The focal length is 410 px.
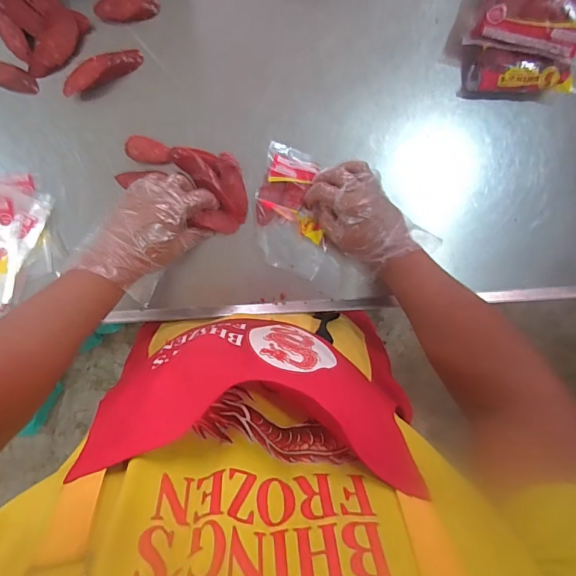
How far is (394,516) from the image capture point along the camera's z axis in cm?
24.7

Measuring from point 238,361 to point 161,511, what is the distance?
142 mm

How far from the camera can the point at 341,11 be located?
0.59 m

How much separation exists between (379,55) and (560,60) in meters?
0.24

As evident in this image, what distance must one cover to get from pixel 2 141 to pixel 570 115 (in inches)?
34.29

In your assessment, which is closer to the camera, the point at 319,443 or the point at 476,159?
the point at 319,443

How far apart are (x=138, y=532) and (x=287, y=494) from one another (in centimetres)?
8.9

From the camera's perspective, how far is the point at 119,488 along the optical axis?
0.24 m

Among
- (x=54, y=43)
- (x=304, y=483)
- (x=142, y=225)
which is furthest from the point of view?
(x=54, y=43)

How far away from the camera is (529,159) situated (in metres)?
0.62

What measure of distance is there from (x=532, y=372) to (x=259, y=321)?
0.26m

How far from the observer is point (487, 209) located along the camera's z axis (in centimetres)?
63.1

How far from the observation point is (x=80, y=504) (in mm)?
232

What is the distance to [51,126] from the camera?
0.61 metres

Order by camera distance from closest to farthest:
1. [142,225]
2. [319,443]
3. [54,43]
[319,443] → [142,225] → [54,43]

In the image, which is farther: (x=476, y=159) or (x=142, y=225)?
(x=476, y=159)

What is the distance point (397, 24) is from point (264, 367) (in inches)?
21.48

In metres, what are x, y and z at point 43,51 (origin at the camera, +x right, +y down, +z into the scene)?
(-0.369, -0.357, 0.585)

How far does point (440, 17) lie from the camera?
0.60 meters

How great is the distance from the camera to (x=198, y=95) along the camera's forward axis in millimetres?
622

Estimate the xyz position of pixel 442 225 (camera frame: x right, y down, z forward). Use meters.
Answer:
(0.234, -0.097, 0.631)

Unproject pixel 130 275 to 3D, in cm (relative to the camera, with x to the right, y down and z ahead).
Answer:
(-20.0, -1.7, 51.1)
